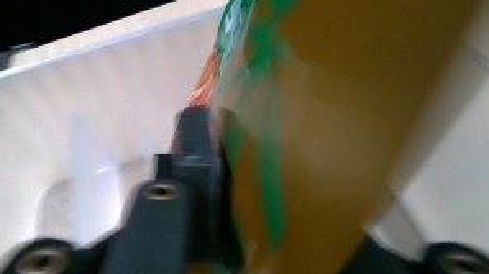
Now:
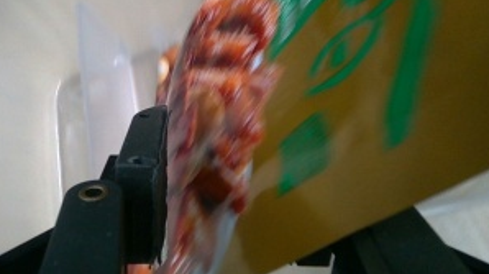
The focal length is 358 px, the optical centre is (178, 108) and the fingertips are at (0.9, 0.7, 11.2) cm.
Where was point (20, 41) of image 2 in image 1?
[12, 146]
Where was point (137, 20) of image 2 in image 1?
[126, 128]
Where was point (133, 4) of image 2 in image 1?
[124, 113]
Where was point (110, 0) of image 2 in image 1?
[103, 110]
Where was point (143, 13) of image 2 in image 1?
[133, 122]
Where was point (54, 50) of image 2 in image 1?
[44, 155]
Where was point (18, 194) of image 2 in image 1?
out of view
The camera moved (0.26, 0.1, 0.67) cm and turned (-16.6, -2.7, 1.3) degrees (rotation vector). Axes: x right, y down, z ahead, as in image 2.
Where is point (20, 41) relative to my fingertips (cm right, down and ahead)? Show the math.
Same point in image 1: (12, 146)
Lens distortion: small
Without the rotation = (12, 146) rotated by (16.6, 2.7, -1.3) degrees = (30, 45)
Parallax in x = 30 - 20 = 10 px
Pixels from centre = 30 - 178 = -148 px
Depth = (focal length × move right - pixels from centre × move ahead) / parallax = (358 × 0.26 - (-148) × 0.67) / 10 = (93.08 - (-99.16)) / 10 = 192.24 / 10 = 19.2 cm
Right of the camera = (x - centre x) × depth / focal length = (20 - 178) × 19.2 / 358 = -8.5 cm
Down from the camera = (y - centre y) × depth / focal length = (41 - 108) × 19.2 / 358 = -3.6 cm
From the fingertips = (right, down, depth) - fingertips = (-8.5, -3.6, 19.2) - (0.9, 0.7, 11.2) = (-9.4, -4.3, 8.0) cm
Between the fingers? no
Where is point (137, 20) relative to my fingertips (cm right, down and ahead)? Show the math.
Same point in image 1: (126, 128)
Lens distortion: small
Without the rotation = (126, 128) rotated by (16.6, 2.7, -1.3) degrees = (141, 24)
Parallax in x = 141 - 137 = 4 px, too small to triangulate
Depth by eye ≈ 20.3 cm
Right of the camera = (x - centre x) × depth / focal length = (137 - 178) × 20.3 / 358 = -2.3 cm
Down from the camera = (y - centre y) × depth / focal length = (20 - 108) × 20.3 / 358 = -5.0 cm
From the fingertips = (right, down, depth) - fingertips = (-2.3, -5.0, 20.3) - (0.9, 0.7, 11.2) = (-3.2, -5.7, 9.1) cm
Between the fingers? no
